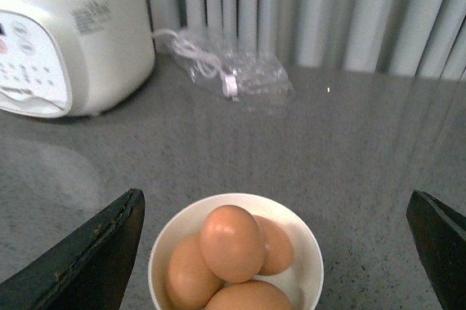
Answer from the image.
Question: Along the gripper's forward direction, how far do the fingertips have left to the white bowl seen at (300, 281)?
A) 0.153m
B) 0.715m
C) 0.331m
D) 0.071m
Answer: D)

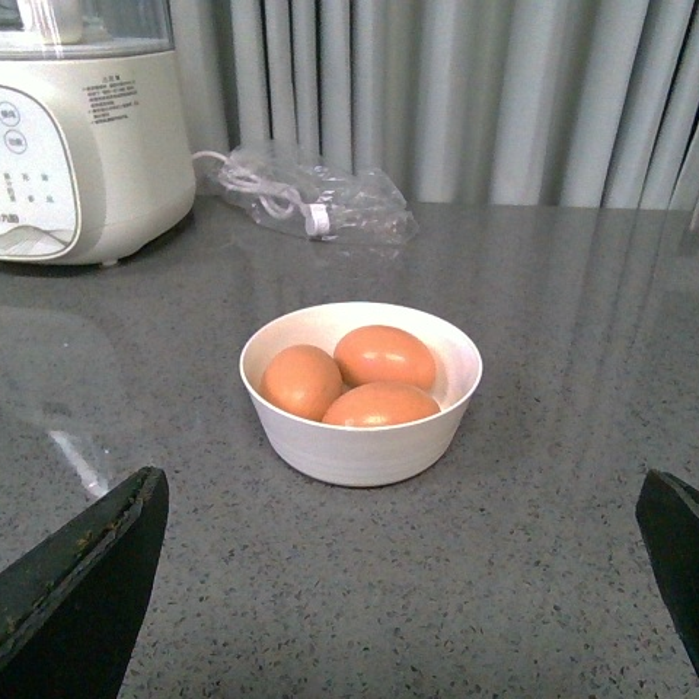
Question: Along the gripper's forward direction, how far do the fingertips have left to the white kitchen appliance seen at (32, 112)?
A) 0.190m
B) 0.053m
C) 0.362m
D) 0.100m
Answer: C)

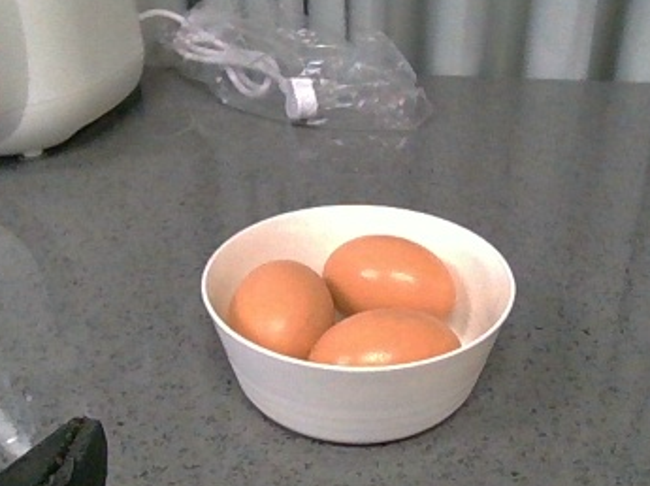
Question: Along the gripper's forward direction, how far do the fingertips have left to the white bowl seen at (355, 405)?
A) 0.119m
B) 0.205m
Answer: A)

